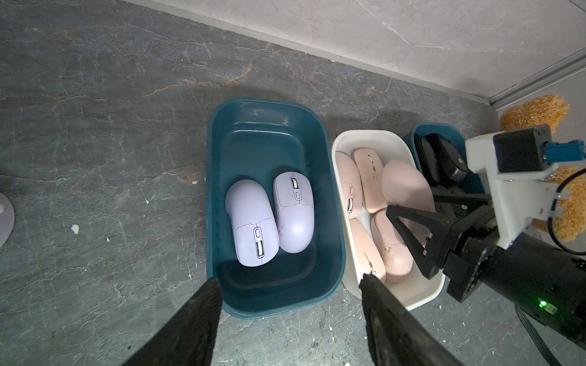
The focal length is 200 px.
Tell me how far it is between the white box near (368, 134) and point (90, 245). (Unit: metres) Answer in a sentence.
Taking depth into account, the white box near (368, 134) and point (90, 245) are 0.400 m apart.
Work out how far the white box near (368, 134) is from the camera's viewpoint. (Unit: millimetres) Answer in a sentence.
From where the picture was taken, the white box near (368, 134) is about 345 mm away.
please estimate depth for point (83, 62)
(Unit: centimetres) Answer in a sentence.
The camera sees point (83, 62) at a depth of 28.4 cm.
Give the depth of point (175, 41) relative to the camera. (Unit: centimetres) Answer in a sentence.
The depth of point (175, 41) is 33.7 cm.
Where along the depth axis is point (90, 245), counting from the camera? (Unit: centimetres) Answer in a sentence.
Point (90, 245) appears at a camera distance of 23.3 cm.
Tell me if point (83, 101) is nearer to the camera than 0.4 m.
yes
